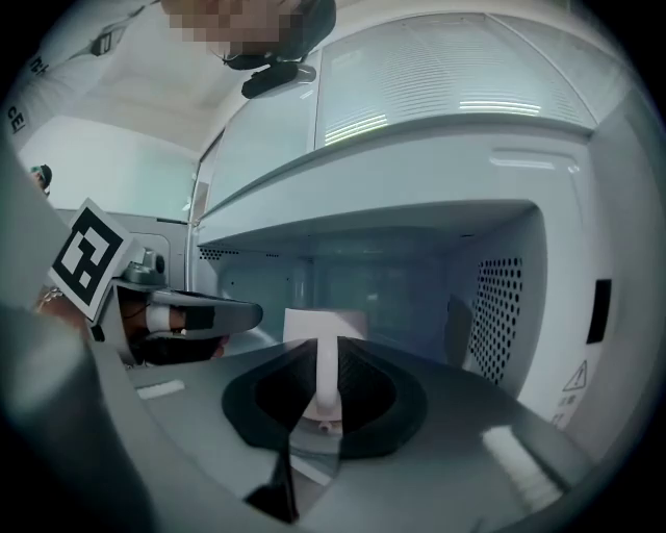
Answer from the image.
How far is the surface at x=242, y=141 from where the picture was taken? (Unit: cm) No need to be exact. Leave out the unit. 92
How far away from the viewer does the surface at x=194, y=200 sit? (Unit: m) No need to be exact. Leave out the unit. 1.78
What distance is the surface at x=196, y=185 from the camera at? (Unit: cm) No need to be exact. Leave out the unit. 177
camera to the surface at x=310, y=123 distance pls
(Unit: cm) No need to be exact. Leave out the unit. 58
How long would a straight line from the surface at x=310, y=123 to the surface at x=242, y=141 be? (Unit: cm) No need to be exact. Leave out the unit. 73
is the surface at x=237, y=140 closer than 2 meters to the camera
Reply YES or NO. YES
